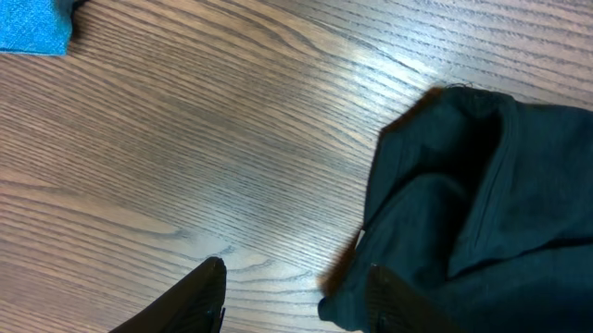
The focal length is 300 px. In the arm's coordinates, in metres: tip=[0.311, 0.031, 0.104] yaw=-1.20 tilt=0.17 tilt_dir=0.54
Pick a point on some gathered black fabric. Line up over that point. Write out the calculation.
Gathered black fabric: pixel (478, 208)
Where the gripper would land: (301, 170)
Offset right in the picture ≈ 0.113 m
Offset up in the picture ≈ -0.017 m
Picture right, in the arm's axes = (cos(yaw), sin(yaw)) = (cos(-1.20), sin(-1.20)) = (0.362, -0.932)
Picture up, in the arm's axes = (-sin(yaw), cos(yaw)) = (0.932, 0.362)
Move = offset right × picture right + offset up × picture up = 0.113 × (0.362, -0.932) + (-0.017) × (0.932, 0.362) = (0.025, -0.111) m
Goal = tip + move = (0.311, 0.031) + (0.025, -0.111) = (0.336, -0.080) m
Distance to move = √(0.025² + (-0.111)²) = 0.114 m
Lined up already (within 0.02 m)? 0.114 ≥ 0.02, so no
